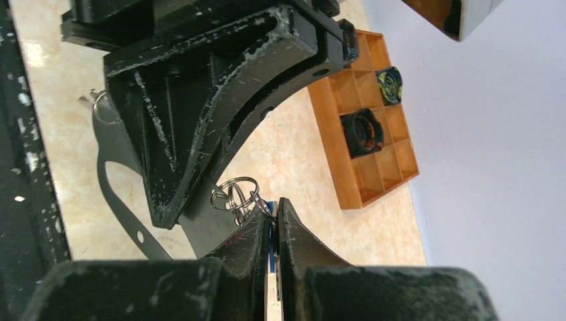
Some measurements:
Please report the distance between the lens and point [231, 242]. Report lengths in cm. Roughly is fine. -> Somewhere near 9 cm.
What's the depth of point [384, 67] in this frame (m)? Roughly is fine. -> It's roughly 0.68 m from the lens.
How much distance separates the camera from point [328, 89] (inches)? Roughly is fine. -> Looks like 20 in.
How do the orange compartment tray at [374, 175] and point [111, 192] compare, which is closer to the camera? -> The nearer one is point [111, 192].
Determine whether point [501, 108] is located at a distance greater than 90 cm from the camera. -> No
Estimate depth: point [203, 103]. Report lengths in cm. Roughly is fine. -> I'd say 12 cm.
